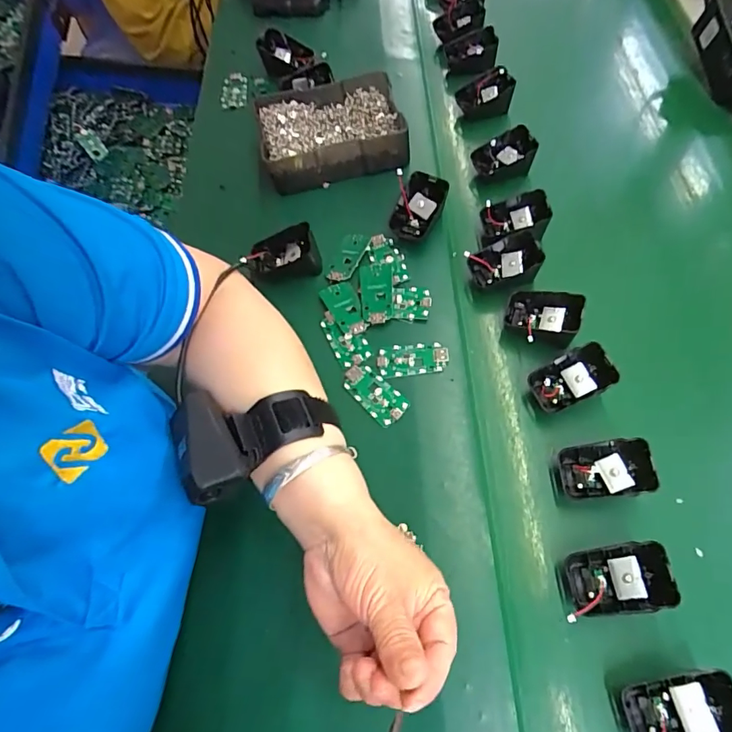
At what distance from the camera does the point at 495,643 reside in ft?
1.018

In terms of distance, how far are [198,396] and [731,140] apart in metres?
0.683

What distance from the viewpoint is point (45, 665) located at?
22.4 centimetres

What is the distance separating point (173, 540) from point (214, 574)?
6.4cm

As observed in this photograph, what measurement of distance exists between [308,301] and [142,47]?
3.104 ft

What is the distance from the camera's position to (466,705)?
0.960 feet

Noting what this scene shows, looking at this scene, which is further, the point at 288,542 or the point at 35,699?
the point at 288,542

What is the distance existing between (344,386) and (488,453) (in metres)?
0.141

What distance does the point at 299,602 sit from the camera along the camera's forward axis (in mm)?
348

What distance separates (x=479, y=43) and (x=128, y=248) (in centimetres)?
55.3

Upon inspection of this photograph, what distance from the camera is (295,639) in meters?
0.338

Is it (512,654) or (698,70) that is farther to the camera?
(698,70)

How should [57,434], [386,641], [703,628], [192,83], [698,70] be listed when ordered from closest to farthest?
[386,641], [57,434], [703,628], [698,70], [192,83]

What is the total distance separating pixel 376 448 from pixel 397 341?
0.105m

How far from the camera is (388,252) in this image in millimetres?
481

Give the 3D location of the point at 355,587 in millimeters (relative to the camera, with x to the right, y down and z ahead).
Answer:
(-4, 118, 239)

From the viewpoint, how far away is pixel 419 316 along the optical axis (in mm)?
438

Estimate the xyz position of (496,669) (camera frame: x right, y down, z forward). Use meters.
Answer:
(0.093, 0.214, 0.303)

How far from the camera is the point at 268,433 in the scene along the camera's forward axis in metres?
0.293

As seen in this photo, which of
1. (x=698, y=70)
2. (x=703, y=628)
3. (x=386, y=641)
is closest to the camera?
(x=386, y=641)

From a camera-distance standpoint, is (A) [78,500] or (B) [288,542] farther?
(B) [288,542]

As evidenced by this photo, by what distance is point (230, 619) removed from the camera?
34.4 cm

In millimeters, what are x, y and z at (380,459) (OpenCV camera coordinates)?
(15, 79, 381)
